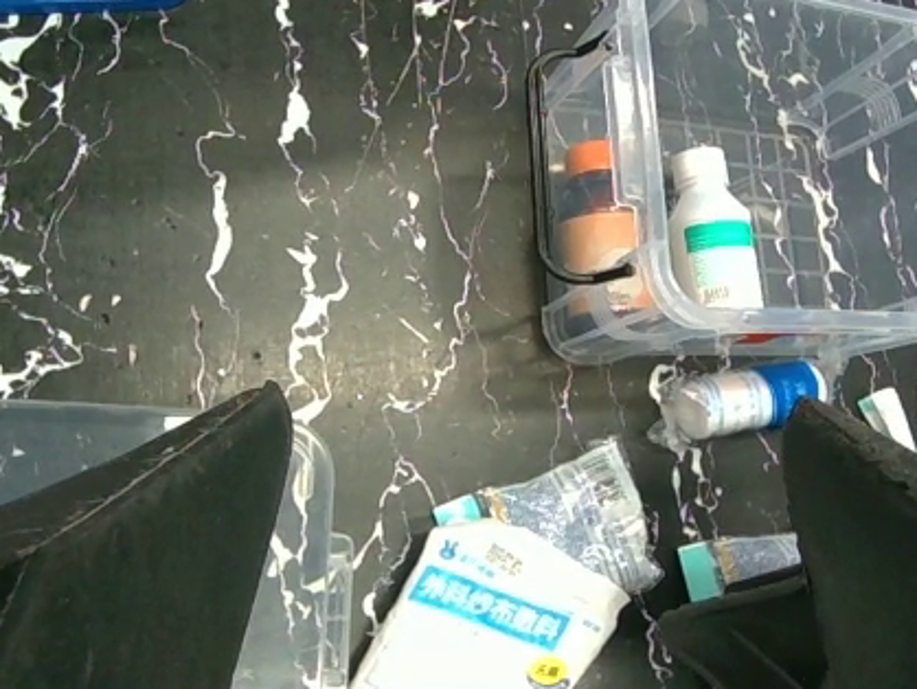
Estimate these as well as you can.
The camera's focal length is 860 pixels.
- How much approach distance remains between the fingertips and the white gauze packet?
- The axial distance from the jaws to the white gauze packet is 5.2 centimeters.
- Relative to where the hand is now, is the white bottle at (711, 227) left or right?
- Horizontally, the white bottle at (711, 227) is offset from the gripper to the right.
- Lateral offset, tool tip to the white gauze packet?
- The side-to-side move that centers the gripper on the white gauze packet is 1.8 centimeters to the left.
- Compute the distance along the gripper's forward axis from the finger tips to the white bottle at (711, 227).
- In the gripper's forward direction, the gap from the tips to the white bottle at (711, 227) measures 23.5 centimeters.
